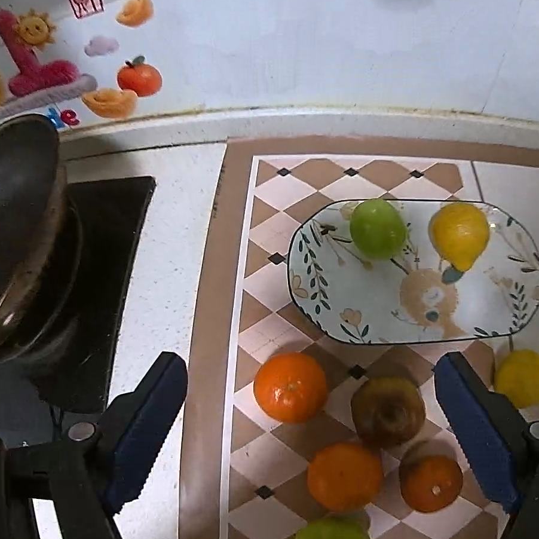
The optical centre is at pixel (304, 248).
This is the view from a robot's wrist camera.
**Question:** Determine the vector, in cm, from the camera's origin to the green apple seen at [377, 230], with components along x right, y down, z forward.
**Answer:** 6.5, -2.3, 34.1

